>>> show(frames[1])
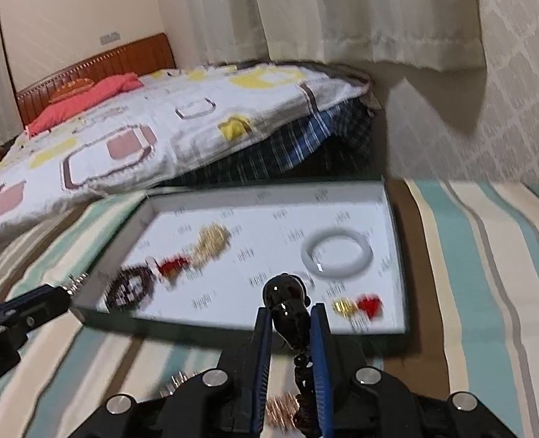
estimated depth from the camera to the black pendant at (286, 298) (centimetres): 12.2
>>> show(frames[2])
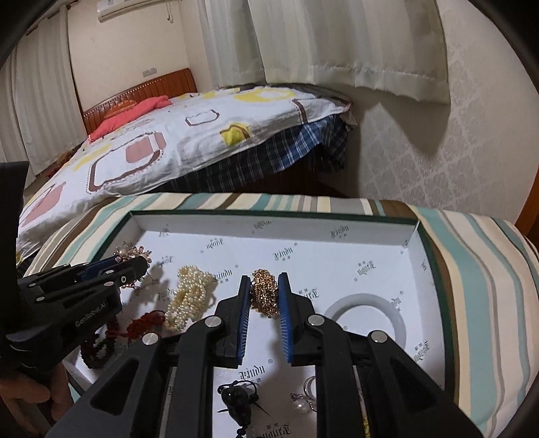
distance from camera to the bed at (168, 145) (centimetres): 51.2
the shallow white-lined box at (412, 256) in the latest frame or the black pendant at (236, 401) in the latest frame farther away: shallow white-lined box
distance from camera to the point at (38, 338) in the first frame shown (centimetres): 28.4
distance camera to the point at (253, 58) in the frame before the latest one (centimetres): 125.7
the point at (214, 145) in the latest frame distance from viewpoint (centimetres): 51.9
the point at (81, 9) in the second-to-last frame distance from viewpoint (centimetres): 183.8
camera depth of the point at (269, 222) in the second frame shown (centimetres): 19.3
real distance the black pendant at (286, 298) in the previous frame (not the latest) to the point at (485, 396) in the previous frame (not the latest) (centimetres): 17.8
